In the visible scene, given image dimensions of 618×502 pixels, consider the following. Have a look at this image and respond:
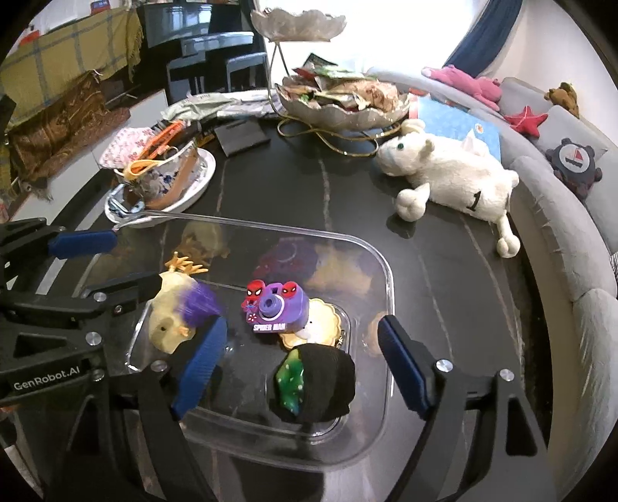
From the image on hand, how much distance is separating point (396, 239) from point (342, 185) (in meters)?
0.129

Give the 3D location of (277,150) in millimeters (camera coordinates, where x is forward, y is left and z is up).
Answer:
(431, 48, 196)

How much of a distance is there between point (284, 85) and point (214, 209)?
328 mm

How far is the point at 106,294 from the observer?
0.087 meters

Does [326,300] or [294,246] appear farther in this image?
[326,300]

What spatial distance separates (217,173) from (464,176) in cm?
41.4

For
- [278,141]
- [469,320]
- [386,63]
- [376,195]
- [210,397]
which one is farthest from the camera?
[386,63]

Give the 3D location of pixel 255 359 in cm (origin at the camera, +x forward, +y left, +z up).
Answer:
(20.0, 4.3, -10.0)

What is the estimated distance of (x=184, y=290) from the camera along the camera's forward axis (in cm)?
18.7

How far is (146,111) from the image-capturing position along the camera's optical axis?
3.413ft

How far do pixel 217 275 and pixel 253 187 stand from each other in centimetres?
16.8

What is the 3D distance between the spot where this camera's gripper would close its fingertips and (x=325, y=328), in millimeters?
83

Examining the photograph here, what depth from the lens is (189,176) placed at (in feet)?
1.044

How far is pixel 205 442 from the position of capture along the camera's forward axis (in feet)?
0.476

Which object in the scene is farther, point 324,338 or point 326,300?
point 326,300

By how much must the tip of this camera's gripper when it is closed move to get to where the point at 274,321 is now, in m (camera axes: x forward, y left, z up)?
(0.062, 0.025, -0.022)

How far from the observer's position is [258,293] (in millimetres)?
218

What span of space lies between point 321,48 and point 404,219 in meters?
2.478

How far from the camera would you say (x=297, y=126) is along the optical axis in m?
0.504

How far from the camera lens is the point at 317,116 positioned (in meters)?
0.361

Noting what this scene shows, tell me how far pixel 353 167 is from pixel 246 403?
1.289ft

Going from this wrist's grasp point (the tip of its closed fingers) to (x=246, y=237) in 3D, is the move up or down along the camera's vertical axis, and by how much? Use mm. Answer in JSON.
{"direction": "up", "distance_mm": 47}

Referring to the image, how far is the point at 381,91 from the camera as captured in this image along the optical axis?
1.164 feet

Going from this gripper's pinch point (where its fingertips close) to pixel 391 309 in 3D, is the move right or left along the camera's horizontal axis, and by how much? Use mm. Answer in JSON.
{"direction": "right", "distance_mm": 54}

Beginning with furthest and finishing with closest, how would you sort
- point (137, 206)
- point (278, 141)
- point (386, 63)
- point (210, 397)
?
1. point (386, 63)
2. point (278, 141)
3. point (137, 206)
4. point (210, 397)

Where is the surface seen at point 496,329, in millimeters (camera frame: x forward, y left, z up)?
(214, -247, -99)

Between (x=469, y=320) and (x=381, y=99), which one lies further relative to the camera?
(x=381, y=99)
